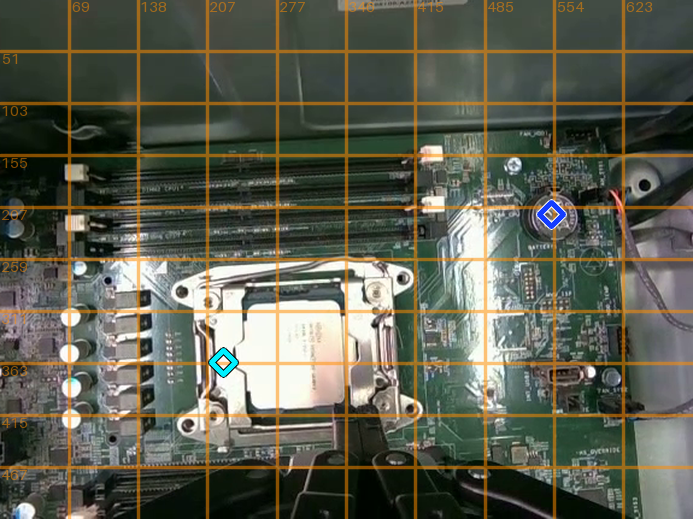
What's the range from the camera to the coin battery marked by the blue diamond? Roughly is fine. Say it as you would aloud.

Twenty centimetres.

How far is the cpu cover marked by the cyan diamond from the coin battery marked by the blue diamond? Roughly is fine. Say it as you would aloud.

Fifteen centimetres.

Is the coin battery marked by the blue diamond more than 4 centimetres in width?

No.

